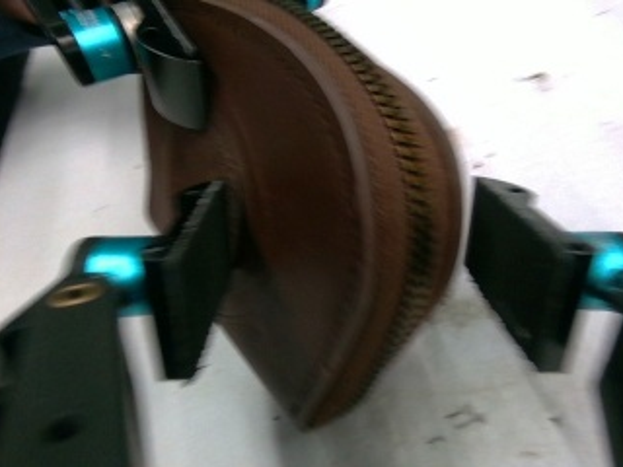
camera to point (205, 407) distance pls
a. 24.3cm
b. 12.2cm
b. 12.2cm

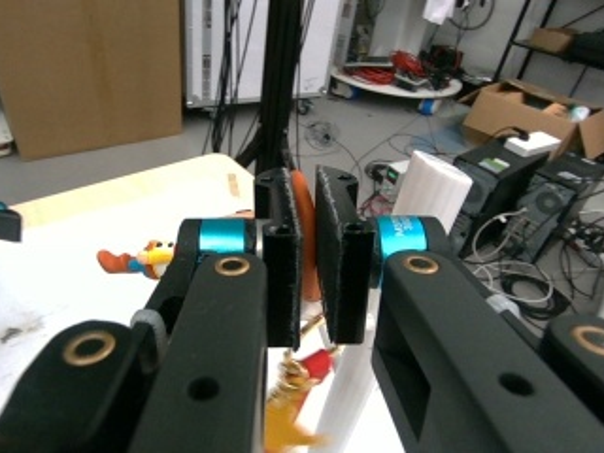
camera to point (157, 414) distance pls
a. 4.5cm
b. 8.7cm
a. 4.5cm

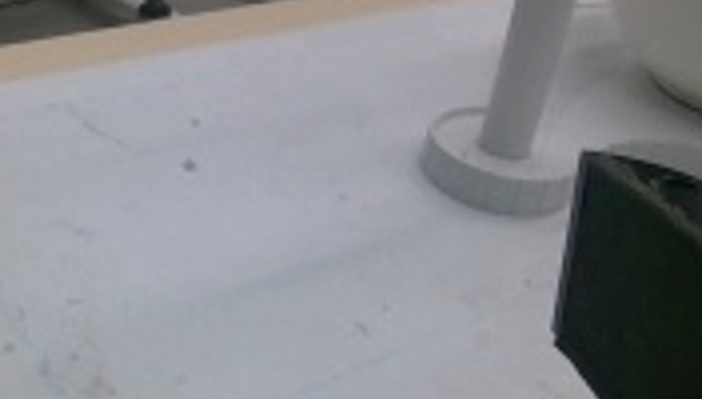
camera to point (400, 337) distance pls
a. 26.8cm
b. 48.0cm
a. 26.8cm

